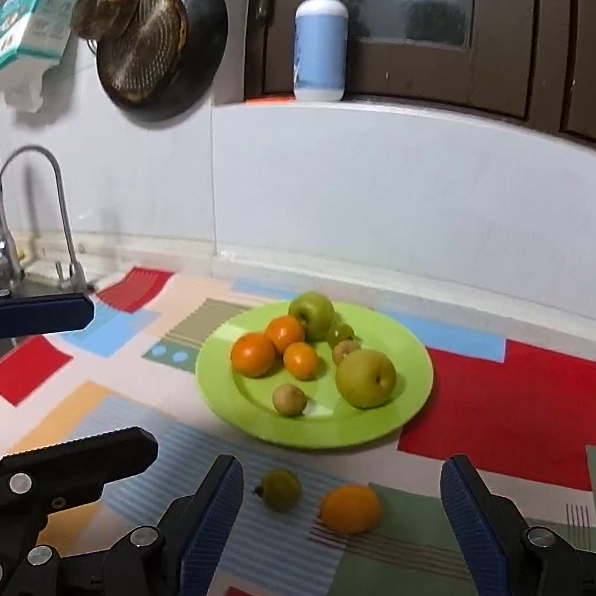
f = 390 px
the small green fruit @ (x=281, y=490) measured width:
28 millimetres
the pear @ (x=367, y=378) aperture needed:
50 millimetres
farther from camera (the green plate @ (x=398, y=402) vs the green apple @ (x=312, y=312)):
the green apple
nearer of the small green fruit @ (x=281, y=490) and the pump bottle @ (x=321, y=34):
the small green fruit
depth of the colourful mat @ (x=492, y=414):
330 millimetres
